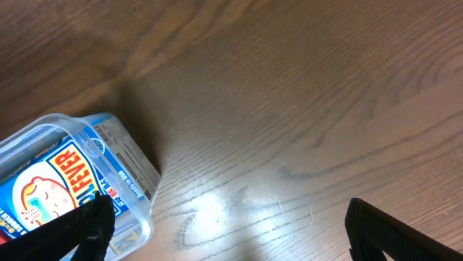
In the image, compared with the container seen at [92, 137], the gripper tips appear lower.
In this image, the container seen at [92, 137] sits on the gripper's left.
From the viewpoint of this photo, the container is 0.199 metres away.
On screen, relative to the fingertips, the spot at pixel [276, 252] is lower.
